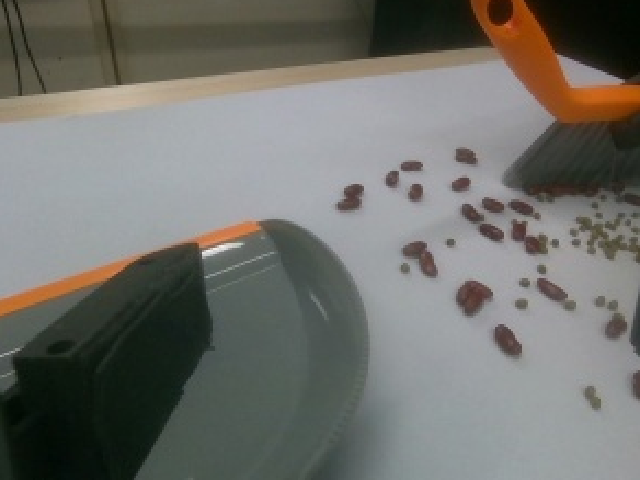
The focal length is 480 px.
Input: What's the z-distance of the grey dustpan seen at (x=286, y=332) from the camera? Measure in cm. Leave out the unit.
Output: 21
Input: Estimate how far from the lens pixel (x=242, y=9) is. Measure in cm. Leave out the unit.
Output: 146
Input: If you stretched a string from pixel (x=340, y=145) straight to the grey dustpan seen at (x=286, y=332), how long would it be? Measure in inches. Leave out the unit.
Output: 7
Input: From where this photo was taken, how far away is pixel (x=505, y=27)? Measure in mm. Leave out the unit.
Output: 248
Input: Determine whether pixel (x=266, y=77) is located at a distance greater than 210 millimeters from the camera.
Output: Yes.
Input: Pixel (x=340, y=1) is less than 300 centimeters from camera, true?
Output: Yes.
